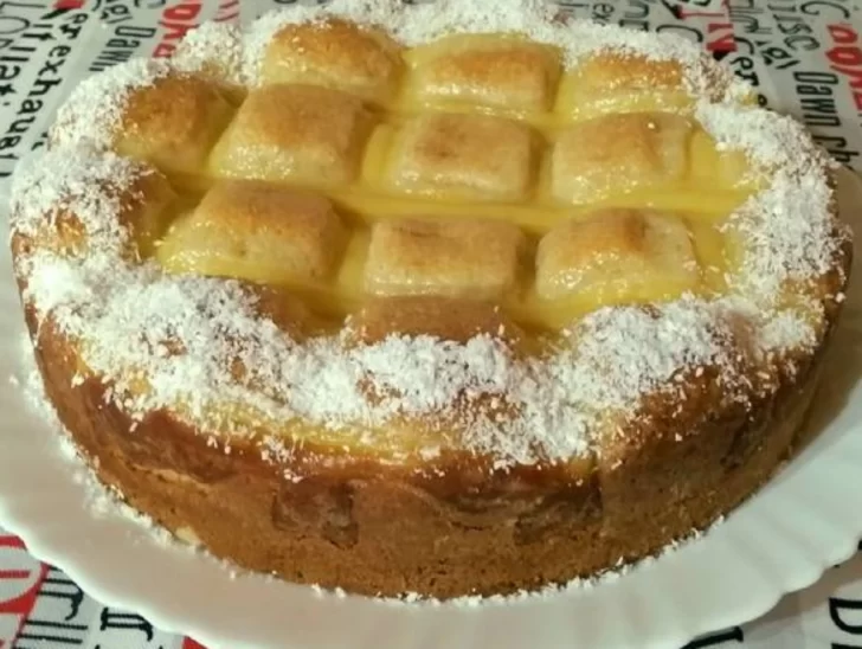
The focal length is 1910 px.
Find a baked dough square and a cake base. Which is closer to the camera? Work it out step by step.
Baked dough square: at (257, 235), depth ~ 57.3 cm
Cake base: at (424, 513), depth ~ 51.3 cm
Comparison: 51.3 < 57.3
Closer to the camera: cake base
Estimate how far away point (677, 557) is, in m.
0.537
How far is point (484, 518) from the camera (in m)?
0.514
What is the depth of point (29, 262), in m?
0.570
